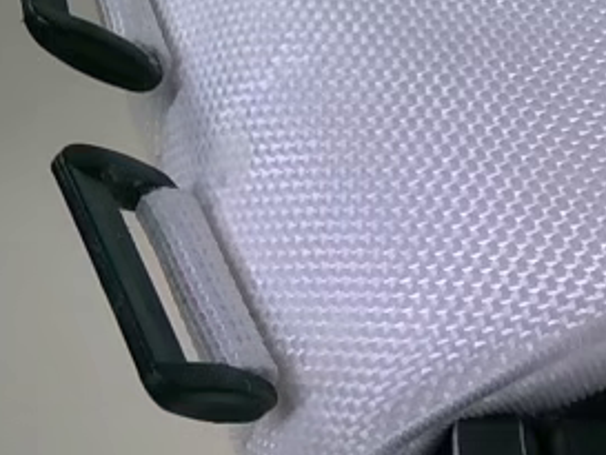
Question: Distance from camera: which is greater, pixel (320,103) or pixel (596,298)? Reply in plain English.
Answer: It would be pixel (320,103).

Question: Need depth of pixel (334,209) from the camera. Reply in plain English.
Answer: Pixel (334,209) sits about 99 mm away.

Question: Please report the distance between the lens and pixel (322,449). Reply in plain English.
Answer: 89 mm or so.

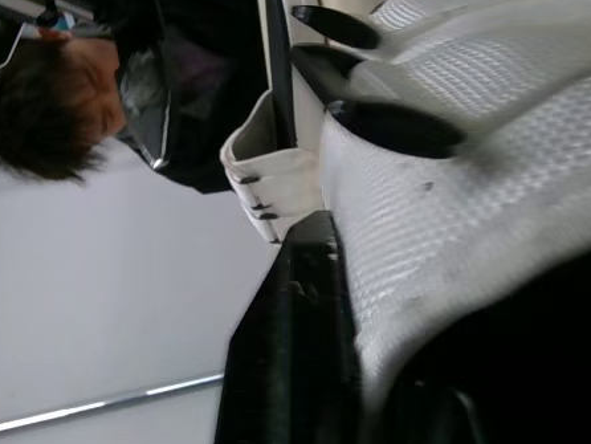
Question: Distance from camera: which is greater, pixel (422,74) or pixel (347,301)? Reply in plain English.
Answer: It would be pixel (422,74).

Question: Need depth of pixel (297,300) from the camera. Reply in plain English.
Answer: Pixel (297,300) sits about 61 mm away.

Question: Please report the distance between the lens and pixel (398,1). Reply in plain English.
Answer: 132 mm or so.

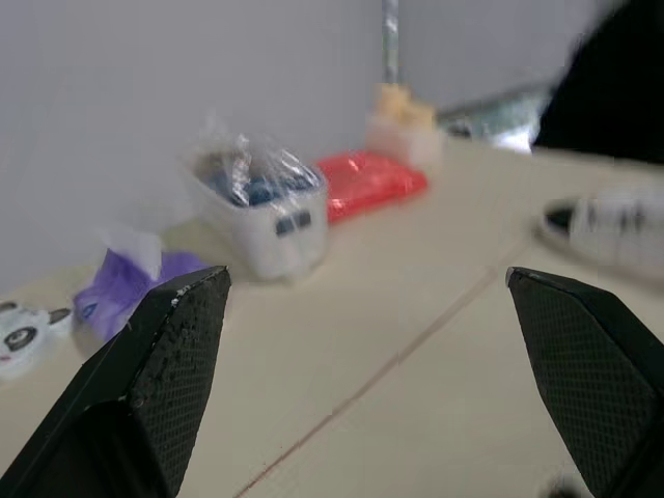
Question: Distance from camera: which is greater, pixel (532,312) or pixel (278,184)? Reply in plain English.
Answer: It would be pixel (278,184).

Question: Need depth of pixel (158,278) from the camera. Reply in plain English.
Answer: Pixel (158,278) sits about 362 mm away.

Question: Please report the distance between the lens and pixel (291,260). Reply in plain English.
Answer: 430 mm or so.

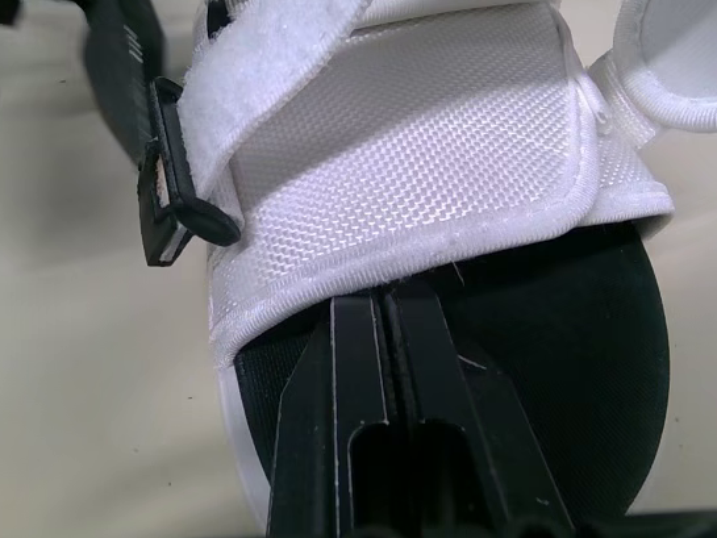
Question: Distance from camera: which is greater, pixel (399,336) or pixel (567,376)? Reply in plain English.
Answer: It would be pixel (567,376).

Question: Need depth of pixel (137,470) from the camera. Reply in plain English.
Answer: Pixel (137,470) sits about 92 mm away.

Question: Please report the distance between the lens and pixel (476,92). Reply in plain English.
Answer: 104 mm or so.

